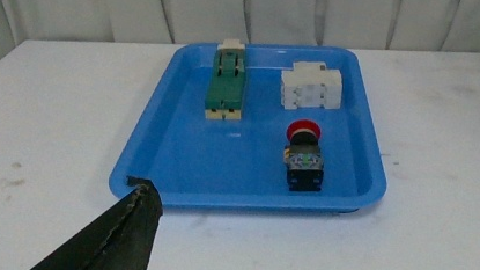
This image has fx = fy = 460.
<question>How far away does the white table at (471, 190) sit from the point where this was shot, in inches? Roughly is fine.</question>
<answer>19 inches</answer>
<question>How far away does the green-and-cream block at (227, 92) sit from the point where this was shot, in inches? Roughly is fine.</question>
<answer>22 inches</answer>
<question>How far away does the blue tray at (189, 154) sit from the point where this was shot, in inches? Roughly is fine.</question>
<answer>20 inches</answer>
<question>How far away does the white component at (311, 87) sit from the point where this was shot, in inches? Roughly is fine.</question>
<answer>22 inches</answer>
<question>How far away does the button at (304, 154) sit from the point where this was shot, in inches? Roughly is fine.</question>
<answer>18 inches</answer>
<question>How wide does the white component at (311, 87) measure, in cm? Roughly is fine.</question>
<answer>7 centimeters</answer>
